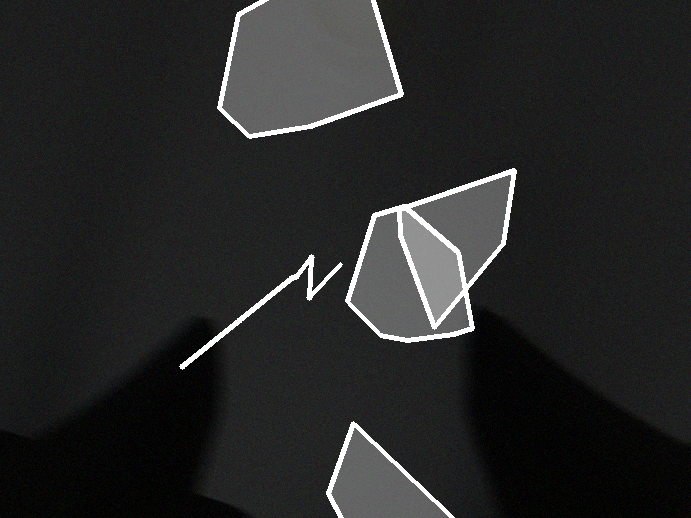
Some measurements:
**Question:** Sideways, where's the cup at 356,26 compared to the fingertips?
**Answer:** Right: 1.7 centimetres.

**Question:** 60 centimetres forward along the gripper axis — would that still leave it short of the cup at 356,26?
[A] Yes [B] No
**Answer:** B

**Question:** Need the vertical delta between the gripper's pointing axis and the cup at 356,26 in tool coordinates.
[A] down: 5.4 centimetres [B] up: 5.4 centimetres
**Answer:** B

